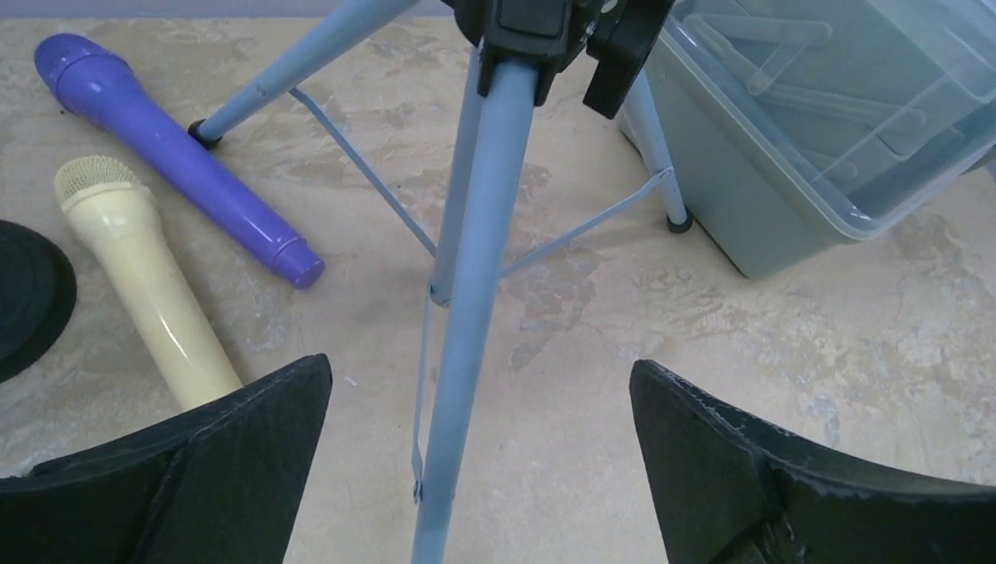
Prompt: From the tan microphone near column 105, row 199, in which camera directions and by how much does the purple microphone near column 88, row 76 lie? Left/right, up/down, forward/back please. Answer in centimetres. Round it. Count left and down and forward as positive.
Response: (+3, -8, +3)

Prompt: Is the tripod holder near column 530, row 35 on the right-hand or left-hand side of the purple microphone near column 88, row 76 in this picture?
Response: right

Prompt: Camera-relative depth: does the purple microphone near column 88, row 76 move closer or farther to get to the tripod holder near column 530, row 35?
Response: closer

